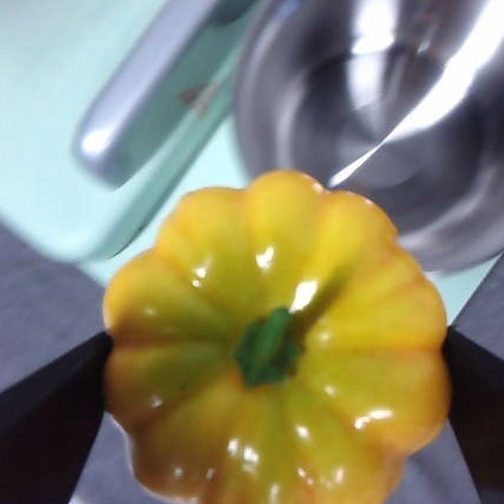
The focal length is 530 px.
Input: Looking at the image, is the steel bowl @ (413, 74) situated on the gripper's left or right? Use a full sentence.
Output: To reach the steel bowl, the hand has to go right.
Input: Based on the wrist camera, what up or down move of the end effector aligns it with the steel bowl? Measure in centimeters. Use a full sentence.
Output: According to the wrist camera, the steel bowl sits relative to the claw's center line at 4.3 centimetres up.
